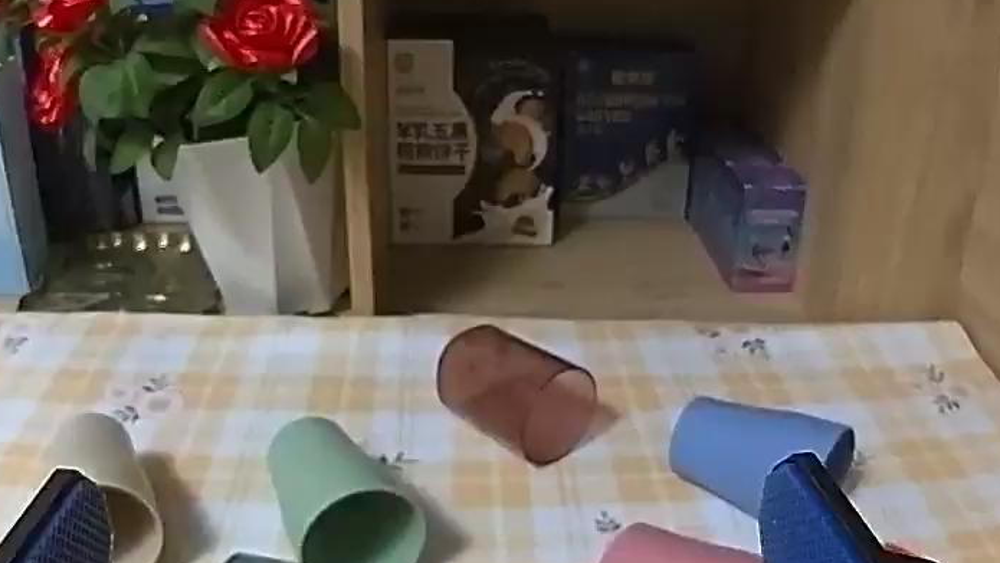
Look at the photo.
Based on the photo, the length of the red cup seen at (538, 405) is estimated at 11.2 cm.
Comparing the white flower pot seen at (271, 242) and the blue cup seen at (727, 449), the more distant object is the white flower pot.
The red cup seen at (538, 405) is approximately 6.6 cm in width.
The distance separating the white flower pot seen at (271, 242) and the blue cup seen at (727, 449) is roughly 41.4 cm.
